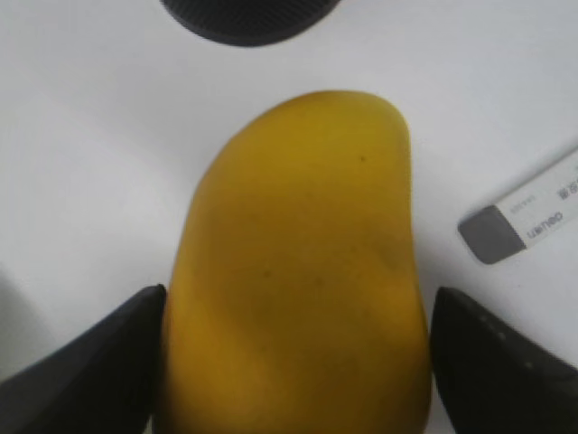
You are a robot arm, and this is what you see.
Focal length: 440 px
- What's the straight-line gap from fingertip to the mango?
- 38 millimeters
